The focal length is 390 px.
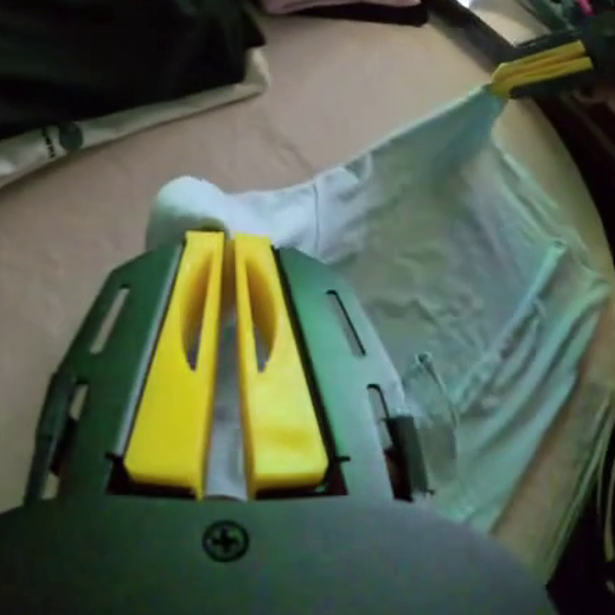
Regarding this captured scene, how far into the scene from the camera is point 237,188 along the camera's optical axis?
312mm

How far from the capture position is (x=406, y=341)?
0.327m

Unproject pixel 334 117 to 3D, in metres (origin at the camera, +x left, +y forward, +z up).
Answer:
(-0.034, 0.378, 0.196)

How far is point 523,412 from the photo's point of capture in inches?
13.87

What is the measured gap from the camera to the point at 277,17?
1.327 feet

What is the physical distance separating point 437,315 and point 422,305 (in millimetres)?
18

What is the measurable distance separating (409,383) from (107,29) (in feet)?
1.228

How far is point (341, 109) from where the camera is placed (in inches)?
15.22

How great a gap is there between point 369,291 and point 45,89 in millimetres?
298

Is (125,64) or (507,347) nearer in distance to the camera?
(125,64)

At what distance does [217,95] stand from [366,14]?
12.23 inches

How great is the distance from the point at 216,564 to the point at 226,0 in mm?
397

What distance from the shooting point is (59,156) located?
9.56 inches

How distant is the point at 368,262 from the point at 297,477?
11.11 inches

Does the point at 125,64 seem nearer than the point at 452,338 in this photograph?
Yes

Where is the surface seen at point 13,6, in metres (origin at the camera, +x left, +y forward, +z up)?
(0.216, 0.177, 0.222)

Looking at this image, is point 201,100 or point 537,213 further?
point 537,213

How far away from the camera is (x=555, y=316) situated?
40.7 cm

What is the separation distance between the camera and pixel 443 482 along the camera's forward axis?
11.95 inches

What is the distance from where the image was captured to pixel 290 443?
7.1cm

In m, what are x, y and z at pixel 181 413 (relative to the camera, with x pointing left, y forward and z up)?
(0.023, 0.071, -0.021)
